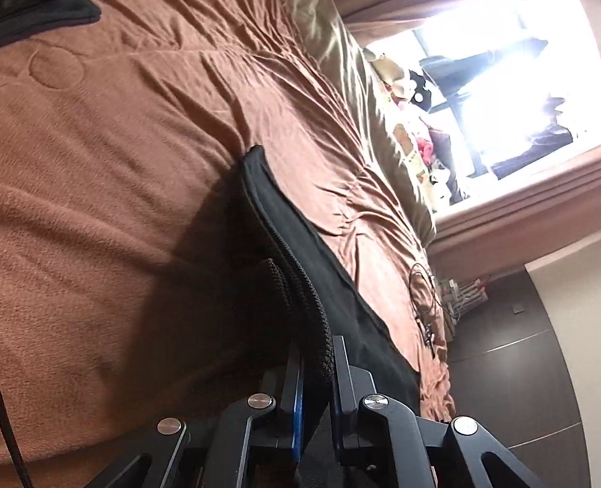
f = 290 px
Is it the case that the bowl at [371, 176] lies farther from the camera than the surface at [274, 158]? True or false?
This photo doesn't show any bowl.
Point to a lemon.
I can't see the lemon here.
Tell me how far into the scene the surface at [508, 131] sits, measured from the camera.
~66.4 inches
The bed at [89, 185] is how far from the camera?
~6.0 inches
